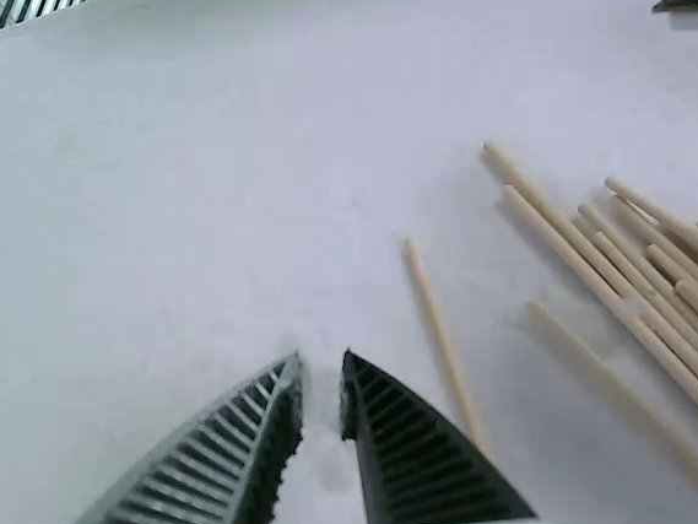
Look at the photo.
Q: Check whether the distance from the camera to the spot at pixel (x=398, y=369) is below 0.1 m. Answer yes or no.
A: no
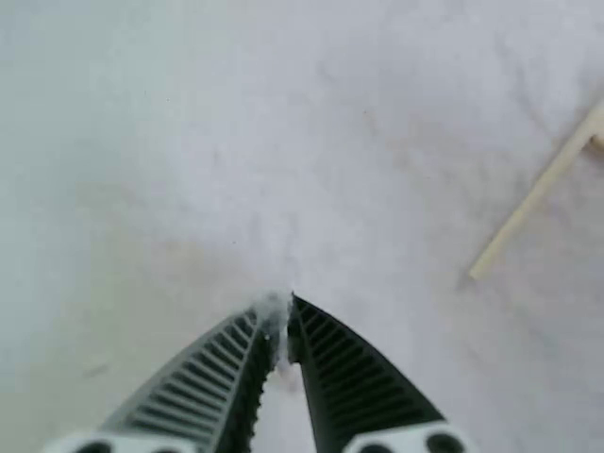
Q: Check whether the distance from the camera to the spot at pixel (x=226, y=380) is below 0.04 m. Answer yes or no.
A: no
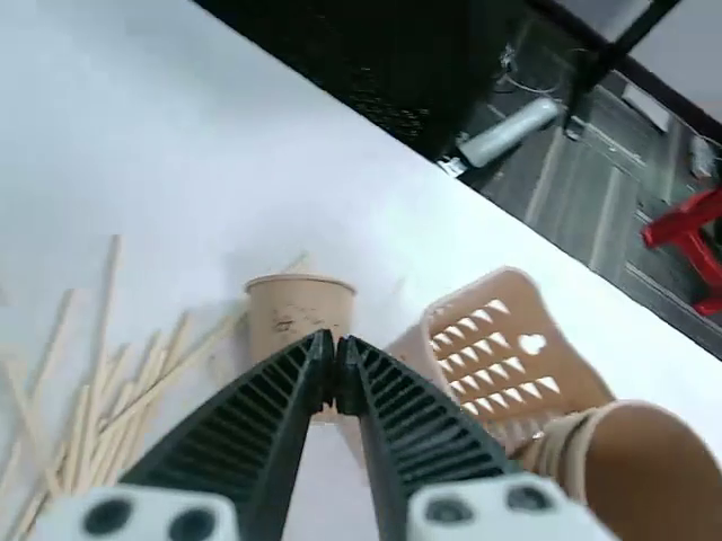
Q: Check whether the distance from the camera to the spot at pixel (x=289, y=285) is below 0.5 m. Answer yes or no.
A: yes
